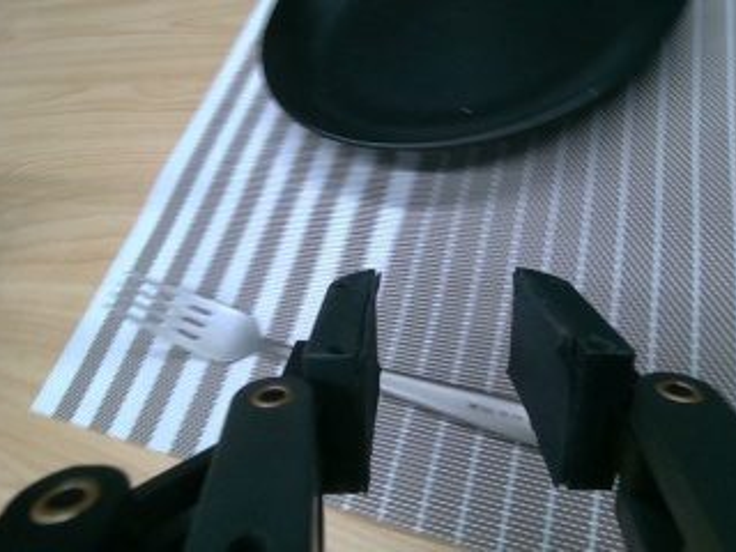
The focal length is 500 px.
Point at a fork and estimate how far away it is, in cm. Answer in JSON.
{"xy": [205, 330], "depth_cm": 22.0}
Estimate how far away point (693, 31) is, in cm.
22.7
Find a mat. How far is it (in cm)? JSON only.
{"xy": [665, 231], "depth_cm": 18.6}
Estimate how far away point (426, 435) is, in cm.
17.3
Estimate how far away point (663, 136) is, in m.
0.205
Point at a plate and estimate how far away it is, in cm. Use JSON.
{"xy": [458, 58], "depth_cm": 24.9}
